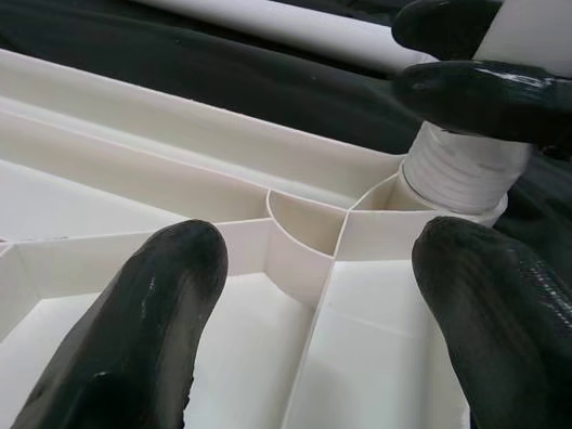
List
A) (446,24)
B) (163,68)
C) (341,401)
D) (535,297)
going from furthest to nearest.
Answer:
(163,68) > (446,24) > (341,401) > (535,297)

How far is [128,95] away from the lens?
239 millimetres

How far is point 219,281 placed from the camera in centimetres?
9.8

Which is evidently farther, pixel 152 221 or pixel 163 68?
pixel 163 68

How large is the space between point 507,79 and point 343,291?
10.0 centimetres

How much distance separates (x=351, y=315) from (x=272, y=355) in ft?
0.130

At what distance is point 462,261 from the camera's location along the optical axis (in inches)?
3.15

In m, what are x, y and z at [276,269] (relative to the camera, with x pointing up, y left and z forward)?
(-0.023, 0.004, 0.184)

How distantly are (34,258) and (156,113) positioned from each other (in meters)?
0.110

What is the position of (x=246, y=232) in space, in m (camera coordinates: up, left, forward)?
(-0.007, 0.016, 0.181)

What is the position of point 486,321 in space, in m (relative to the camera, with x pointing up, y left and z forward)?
(-0.017, -0.033, 0.072)

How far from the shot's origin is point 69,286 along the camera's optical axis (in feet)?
0.545

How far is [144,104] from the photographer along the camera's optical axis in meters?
0.239

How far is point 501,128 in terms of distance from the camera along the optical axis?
0.452 feet

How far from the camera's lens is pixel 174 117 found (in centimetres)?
23.9

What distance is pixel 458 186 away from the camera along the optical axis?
193mm

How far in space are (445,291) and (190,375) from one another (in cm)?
5.1

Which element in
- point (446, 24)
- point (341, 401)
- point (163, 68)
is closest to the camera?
point (341, 401)

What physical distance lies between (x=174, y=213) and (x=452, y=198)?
0.436 feet

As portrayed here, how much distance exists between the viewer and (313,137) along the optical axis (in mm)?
227

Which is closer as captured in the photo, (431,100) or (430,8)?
(431,100)

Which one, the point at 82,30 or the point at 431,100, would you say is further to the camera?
the point at 82,30

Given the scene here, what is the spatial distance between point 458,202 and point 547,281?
0.135 metres
